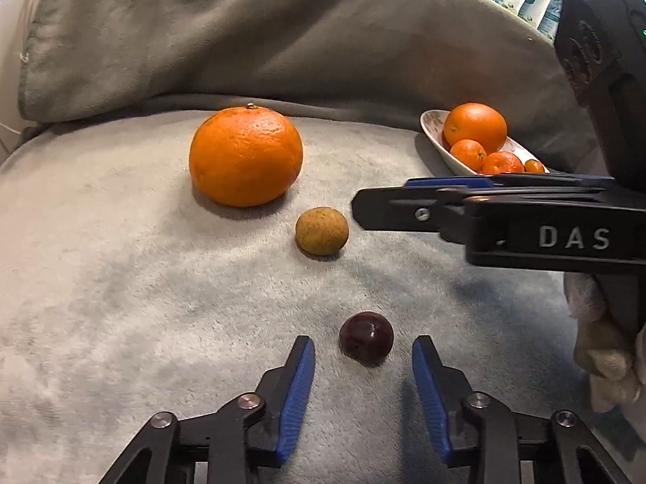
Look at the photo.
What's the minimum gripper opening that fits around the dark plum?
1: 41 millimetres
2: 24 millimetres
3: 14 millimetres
2
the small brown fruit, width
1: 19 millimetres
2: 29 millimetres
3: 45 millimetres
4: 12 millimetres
2
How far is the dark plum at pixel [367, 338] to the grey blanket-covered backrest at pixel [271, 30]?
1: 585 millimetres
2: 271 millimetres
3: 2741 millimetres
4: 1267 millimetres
2
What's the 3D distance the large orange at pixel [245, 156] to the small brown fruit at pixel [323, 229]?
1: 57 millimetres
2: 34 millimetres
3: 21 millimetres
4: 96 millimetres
1
